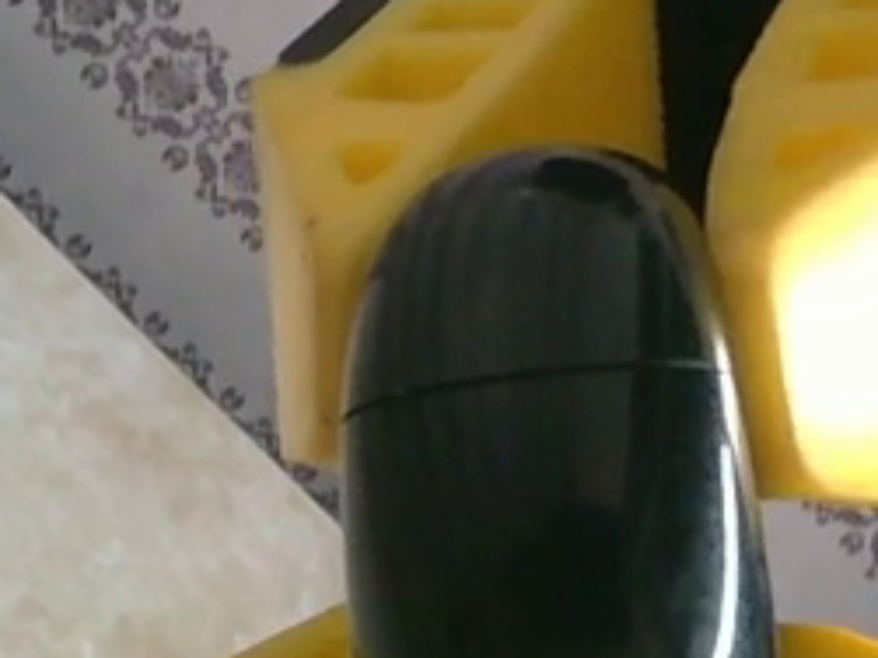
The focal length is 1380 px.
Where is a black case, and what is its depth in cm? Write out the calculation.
Location: (561, 565)
Edge pixels: (350, 618), (766, 562)
Span in pixels = √((766 − 350)² + (618 − 562)²) = 420 px
Actual span ≈ 2.1 cm
Depth = focal length × actual span / span in pixels = 1380 × 2.1 / 420 = 6.9 cm
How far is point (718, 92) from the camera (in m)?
0.153
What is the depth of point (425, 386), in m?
0.068
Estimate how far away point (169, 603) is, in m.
0.574
